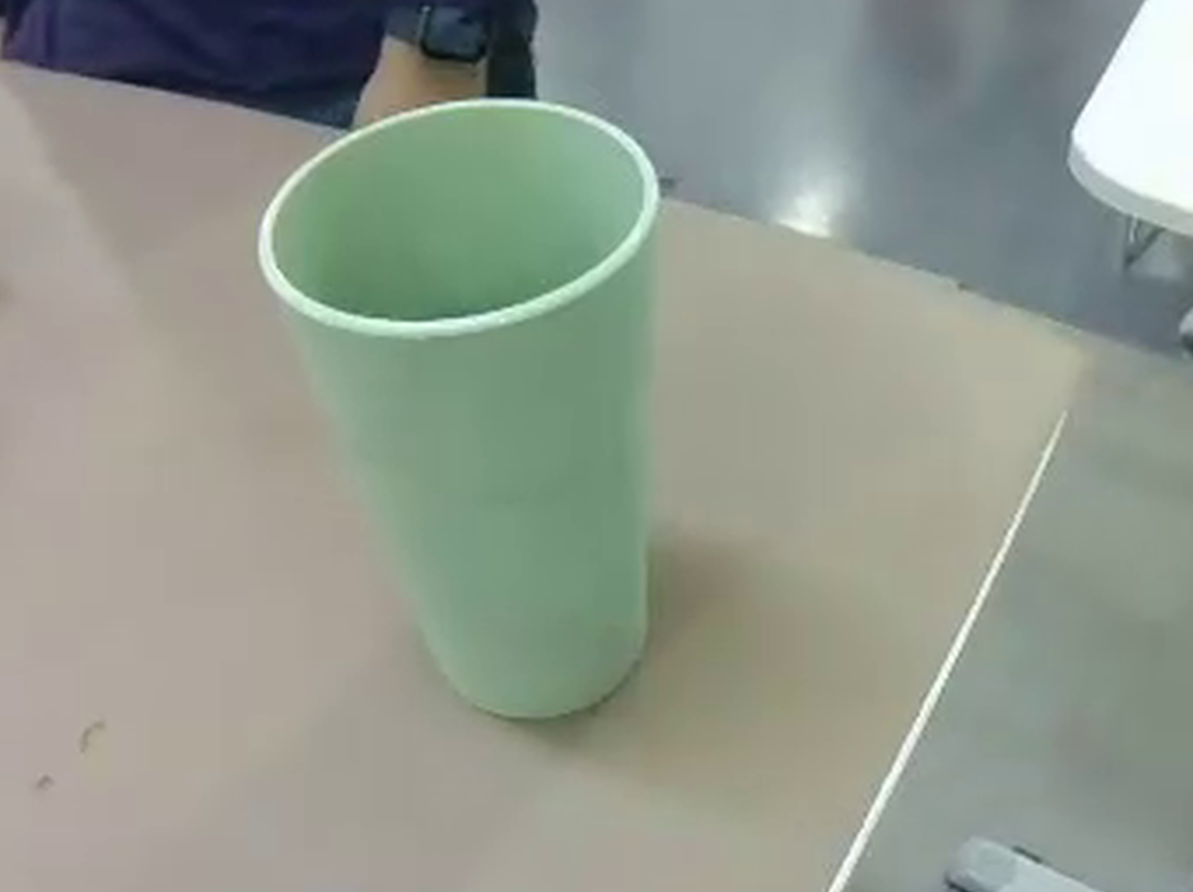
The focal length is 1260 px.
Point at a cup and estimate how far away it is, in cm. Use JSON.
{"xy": [456, 260], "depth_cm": 31.6}
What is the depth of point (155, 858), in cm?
34.2
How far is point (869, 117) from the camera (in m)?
2.140
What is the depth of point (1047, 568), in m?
1.505
